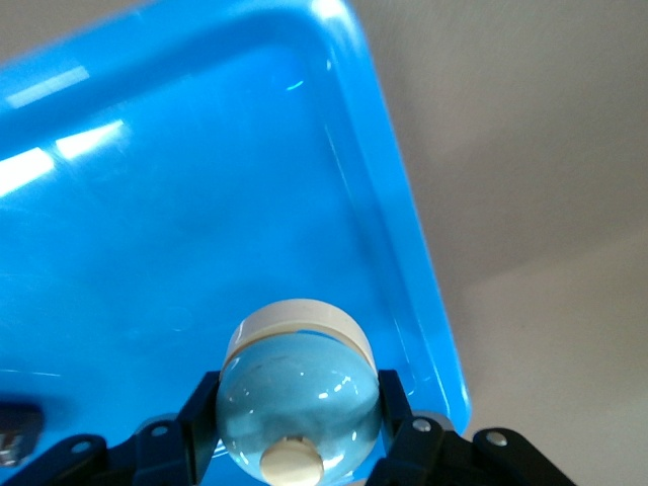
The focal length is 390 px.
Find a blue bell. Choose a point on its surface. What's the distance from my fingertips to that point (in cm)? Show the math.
Where the fingertips would meet: at (300, 387), depth ≈ 16.4 cm
Blue bell: at (298, 403), depth ≈ 11.7 cm
Ahead = object depth - fingertip depth = 11.7 - 16.4 = -4.7 cm
Right of the fingertips ≈ 0.2 cm
Down from the fingertips ≈ -1.2 cm
Straight-line distance = √(ahead² + right² + down²) = √((-4.7)² + 0.2² + (-1.2)²) = 4.9 cm
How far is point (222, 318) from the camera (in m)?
0.22
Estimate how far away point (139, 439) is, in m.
0.11
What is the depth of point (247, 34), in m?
0.15
